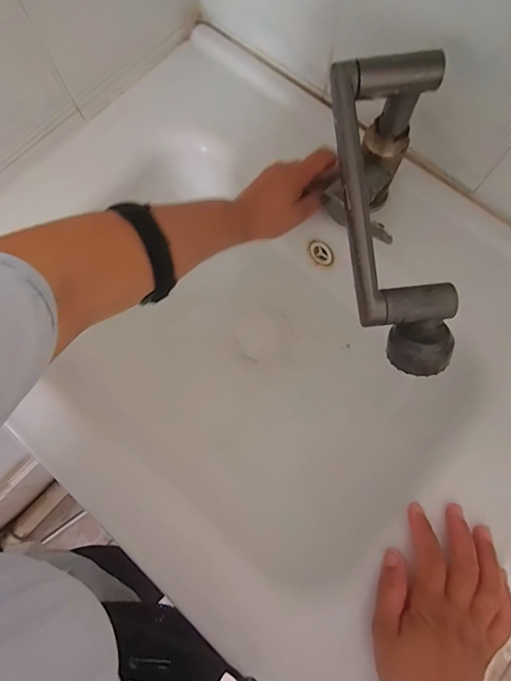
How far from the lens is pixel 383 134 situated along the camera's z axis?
337mm

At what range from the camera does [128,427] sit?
45.3 cm

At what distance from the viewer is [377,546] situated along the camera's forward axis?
337 mm

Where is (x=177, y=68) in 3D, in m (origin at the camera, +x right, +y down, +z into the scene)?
(-0.096, -0.336, 0.486)

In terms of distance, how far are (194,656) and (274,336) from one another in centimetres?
33.3

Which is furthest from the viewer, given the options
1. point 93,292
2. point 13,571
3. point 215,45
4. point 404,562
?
point 215,45

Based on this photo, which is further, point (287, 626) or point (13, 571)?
point (287, 626)

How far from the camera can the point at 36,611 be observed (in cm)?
19.4

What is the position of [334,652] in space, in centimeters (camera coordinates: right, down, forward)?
(6.5, 25.5, 32.1)

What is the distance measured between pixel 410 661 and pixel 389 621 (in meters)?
0.025

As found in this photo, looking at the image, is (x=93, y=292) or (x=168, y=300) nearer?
(x=93, y=292)

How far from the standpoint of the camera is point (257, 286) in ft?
1.573

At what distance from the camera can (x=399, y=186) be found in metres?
0.444

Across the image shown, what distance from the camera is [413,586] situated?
1.001 ft

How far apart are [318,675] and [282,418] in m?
0.232

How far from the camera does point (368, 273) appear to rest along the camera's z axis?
0.281 metres

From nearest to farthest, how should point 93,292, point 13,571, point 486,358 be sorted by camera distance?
point 13,571 → point 93,292 → point 486,358

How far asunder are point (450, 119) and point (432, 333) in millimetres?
221

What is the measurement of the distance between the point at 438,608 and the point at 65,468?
369 millimetres

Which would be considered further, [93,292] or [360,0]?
[360,0]

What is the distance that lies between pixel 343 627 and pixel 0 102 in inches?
22.62

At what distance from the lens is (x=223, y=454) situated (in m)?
0.460

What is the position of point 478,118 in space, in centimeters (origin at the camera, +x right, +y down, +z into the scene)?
(20.2, -20.1, 35.6)
